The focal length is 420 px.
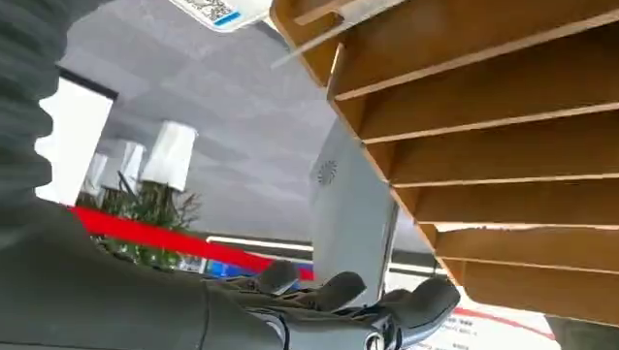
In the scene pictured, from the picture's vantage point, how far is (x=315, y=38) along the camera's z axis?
152mm

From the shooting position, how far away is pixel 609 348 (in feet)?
1.80

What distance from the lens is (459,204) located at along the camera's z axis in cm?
18.1

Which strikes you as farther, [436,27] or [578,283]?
[578,283]

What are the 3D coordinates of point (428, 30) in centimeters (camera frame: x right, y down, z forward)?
(3.8, -4.5, 13.2)

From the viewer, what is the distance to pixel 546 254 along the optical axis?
0.559ft

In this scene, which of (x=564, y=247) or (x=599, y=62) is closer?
(x=599, y=62)

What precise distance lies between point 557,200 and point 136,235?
1.12 meters

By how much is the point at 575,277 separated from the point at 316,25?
15.9 cm

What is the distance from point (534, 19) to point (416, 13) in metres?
0.04

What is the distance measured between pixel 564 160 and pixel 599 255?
0.176 ft

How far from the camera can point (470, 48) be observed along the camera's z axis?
11.7cm

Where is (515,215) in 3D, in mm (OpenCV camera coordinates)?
(82, 16, 162)

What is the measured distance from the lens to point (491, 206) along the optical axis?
17.1 cm

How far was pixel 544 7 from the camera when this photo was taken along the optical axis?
105 mm

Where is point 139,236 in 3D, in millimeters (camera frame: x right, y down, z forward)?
(-448, 163, 1124)

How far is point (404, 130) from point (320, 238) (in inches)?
45.98

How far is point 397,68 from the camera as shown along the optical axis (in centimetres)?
13.7

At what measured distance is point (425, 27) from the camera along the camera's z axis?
0.439ft

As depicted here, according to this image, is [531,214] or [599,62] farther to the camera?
[531,214]

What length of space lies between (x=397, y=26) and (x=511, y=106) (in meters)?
0.05
